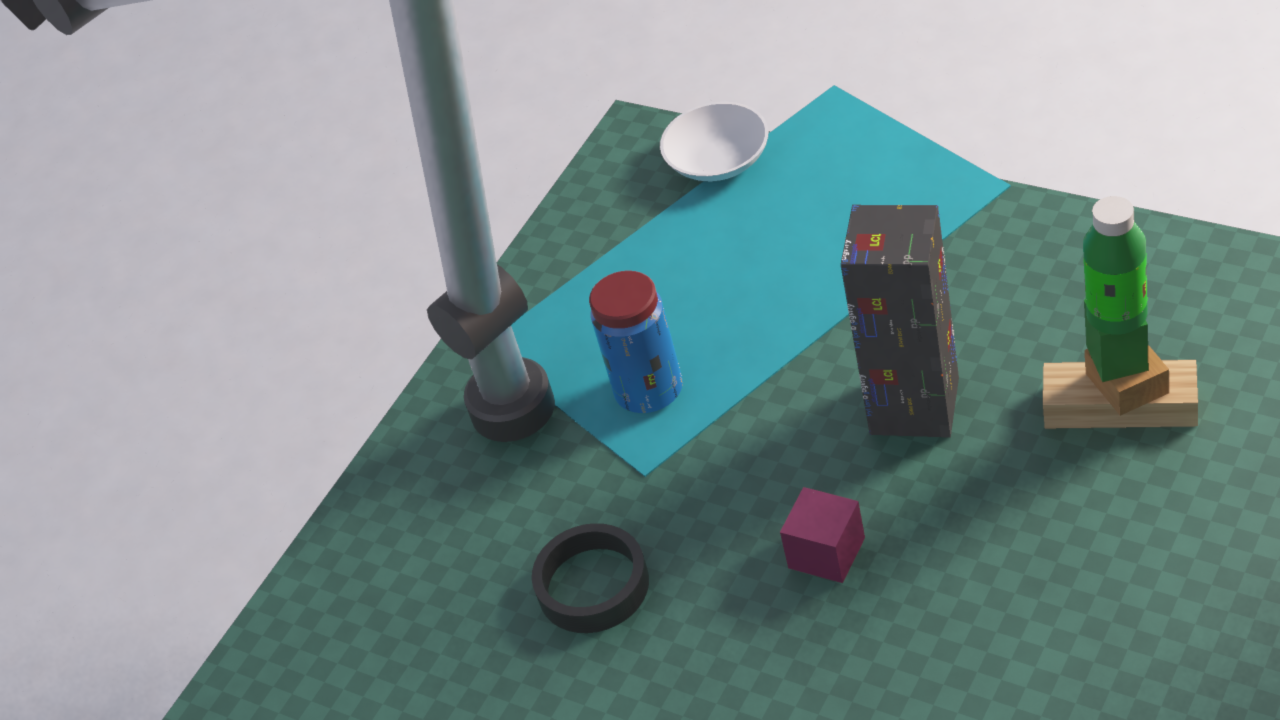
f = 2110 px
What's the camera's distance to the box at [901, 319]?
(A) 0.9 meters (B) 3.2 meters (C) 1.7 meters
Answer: (C) 1.7 meters
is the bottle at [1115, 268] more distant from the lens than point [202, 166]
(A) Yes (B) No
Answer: (B) No
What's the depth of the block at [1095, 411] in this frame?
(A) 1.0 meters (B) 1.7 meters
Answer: (B) 1.7 meters
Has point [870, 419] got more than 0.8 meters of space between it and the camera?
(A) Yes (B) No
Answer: (A) Yes
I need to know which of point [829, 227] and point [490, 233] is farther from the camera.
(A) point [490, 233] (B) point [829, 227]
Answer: (B) point [829, 227]
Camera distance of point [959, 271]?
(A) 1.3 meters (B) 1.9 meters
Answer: (B) 1.9 meters
